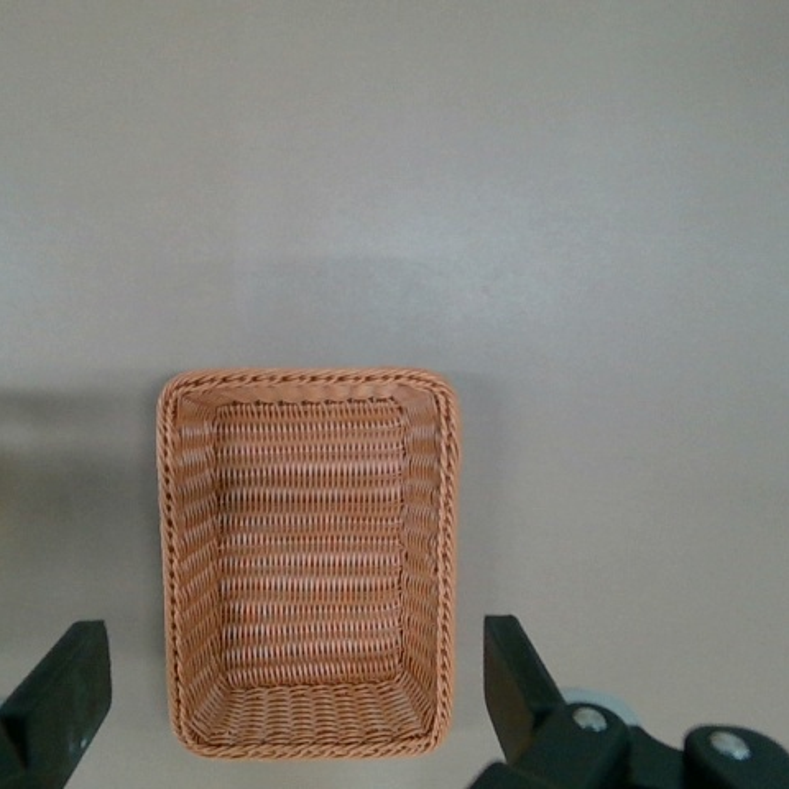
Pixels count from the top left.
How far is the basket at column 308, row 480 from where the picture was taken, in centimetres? Roughly 57.1 cm from the viewpoint.
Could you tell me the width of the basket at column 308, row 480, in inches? 9.4 in
